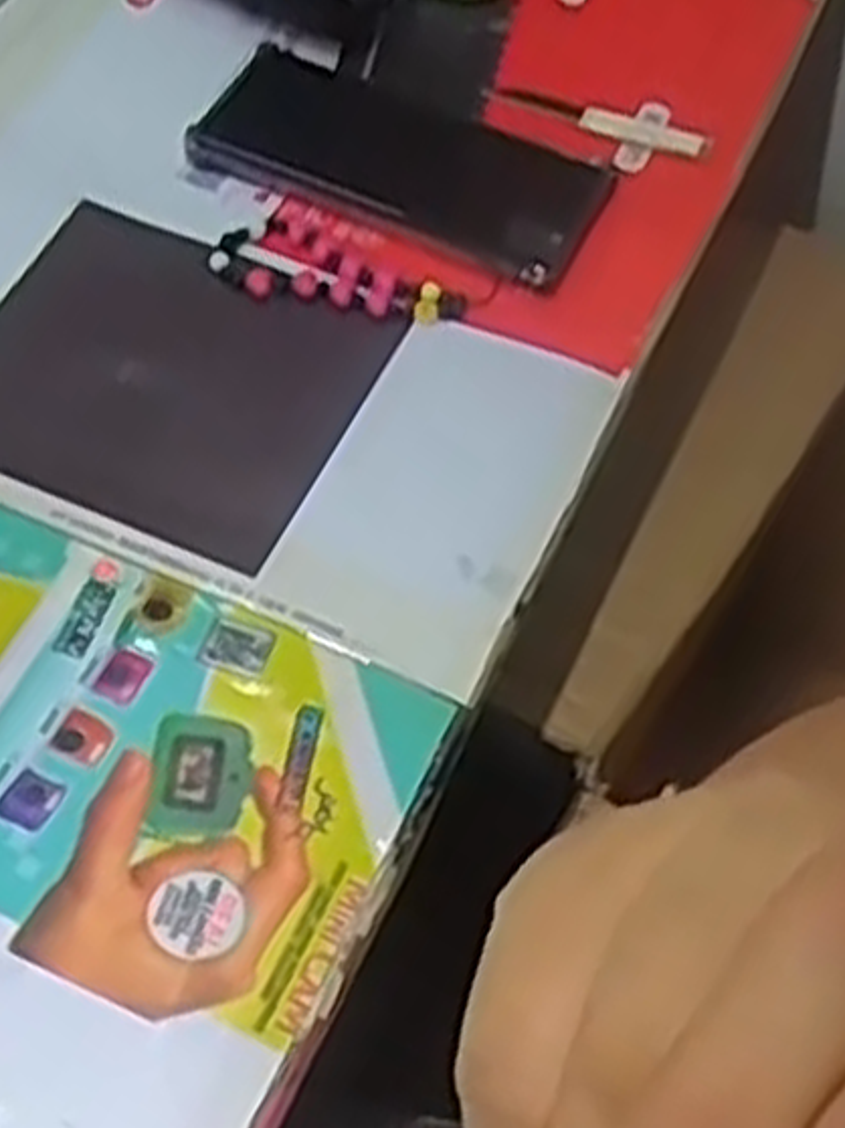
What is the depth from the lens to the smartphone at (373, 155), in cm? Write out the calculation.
Opposite edges: (215, 100), (585, 233)
True size across the line of sight ≈ 16.1 cm
Apparent size = √((585 − 215)² + (233 − 100)²) = 393 px
Focal length ≈ 1560 px
Distance = focal length × true size / apparent size = 1560 × 16.1 / 393 = 63.9 cm
